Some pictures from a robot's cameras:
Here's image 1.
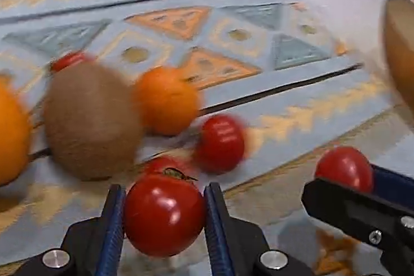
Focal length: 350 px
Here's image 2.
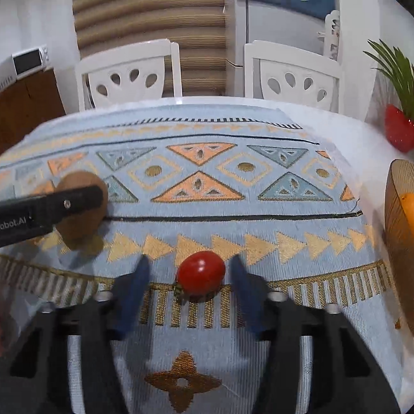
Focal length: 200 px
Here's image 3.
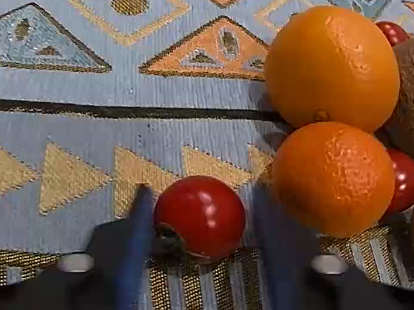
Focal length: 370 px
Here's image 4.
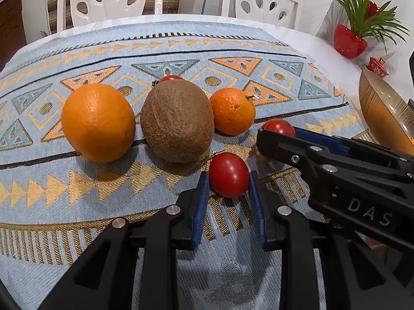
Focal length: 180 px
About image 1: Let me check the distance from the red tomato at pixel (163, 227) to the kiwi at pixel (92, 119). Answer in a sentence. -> The straight-line distance between the red tomato at pixel (163, 227) and the kiwi at pixel (92, 119) is 0.072 metres.
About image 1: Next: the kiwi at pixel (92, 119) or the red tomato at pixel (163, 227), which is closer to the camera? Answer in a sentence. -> The nearer to the camera, of the kiwi at pixel (92, 119) and the red tomato at pixel (163, 227), is the red tomato.
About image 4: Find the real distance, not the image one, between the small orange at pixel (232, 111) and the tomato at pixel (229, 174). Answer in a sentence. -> Between the small orange at pixel (232, 111) and the tomato at pixel (229, 174), the distance is 0.051 metres.
